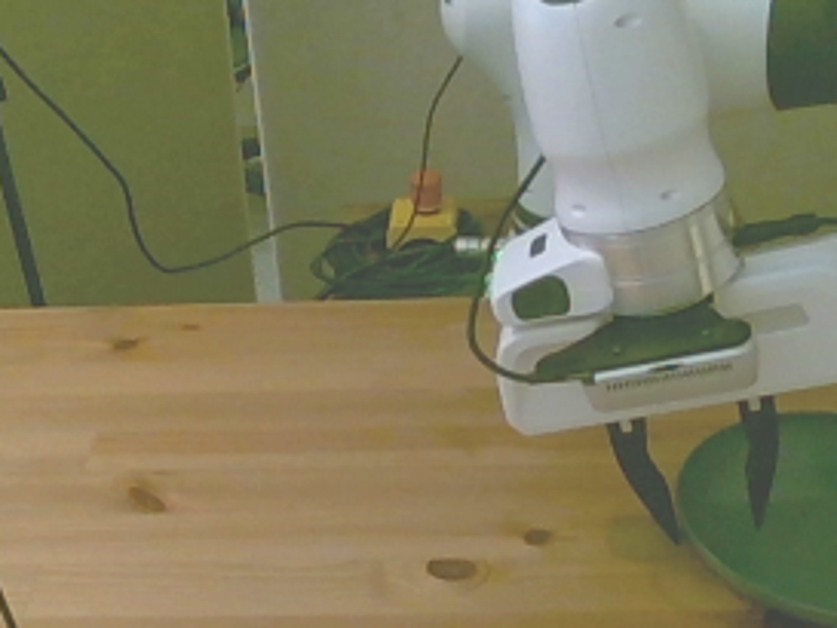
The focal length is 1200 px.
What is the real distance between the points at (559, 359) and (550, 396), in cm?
2.3
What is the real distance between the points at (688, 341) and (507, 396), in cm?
10.3
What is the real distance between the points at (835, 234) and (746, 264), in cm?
4.5
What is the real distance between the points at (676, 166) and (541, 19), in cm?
9.5
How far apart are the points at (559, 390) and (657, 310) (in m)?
0.086
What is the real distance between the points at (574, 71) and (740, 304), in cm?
15.8
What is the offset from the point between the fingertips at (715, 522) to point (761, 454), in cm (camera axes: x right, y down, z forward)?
1.4, -4.3, -4.4
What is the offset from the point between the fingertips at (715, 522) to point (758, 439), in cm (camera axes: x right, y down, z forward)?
1.1, -5.2, -5.0
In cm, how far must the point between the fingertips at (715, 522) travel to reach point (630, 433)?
8.9
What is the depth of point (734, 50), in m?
0.596
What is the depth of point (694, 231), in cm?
58.1
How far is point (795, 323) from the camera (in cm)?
62.2
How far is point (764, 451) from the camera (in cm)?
67.3
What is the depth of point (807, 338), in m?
0.622
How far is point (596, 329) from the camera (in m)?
0.630
